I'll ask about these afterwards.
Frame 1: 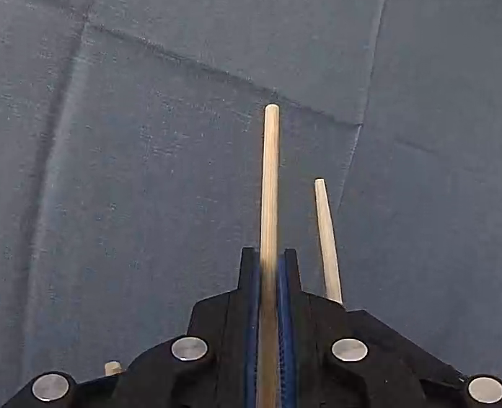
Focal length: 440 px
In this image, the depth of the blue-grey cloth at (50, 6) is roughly 21.2 cm.
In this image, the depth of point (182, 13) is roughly 24.7 cm.
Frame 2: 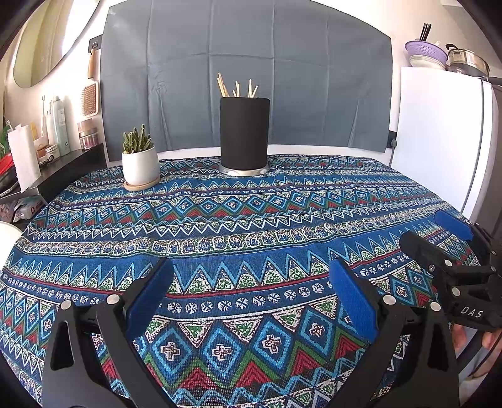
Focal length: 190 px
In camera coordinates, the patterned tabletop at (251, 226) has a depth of 24.7 cm.
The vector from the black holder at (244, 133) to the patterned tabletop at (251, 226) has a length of 20.5 cm.
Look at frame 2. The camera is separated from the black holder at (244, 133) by 36.4 cm.
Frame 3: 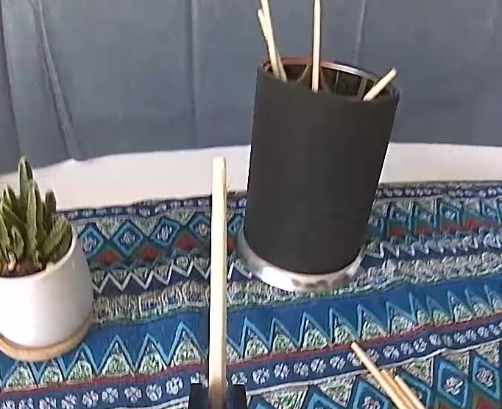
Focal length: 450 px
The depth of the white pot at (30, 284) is 24.7 cm.
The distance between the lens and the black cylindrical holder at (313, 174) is 31.9 cm.
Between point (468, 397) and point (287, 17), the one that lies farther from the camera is point (287, 17).
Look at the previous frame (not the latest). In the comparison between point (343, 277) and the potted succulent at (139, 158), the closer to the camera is point (343, 277).
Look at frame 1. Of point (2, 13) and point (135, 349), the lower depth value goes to point (2, 13).
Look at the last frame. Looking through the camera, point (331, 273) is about 37.1 cm away.
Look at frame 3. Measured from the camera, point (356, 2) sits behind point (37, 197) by 23.8 cm.
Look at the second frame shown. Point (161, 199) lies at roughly 30.4 cm from the camera.
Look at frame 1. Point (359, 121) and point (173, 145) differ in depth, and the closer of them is point (173, 145).
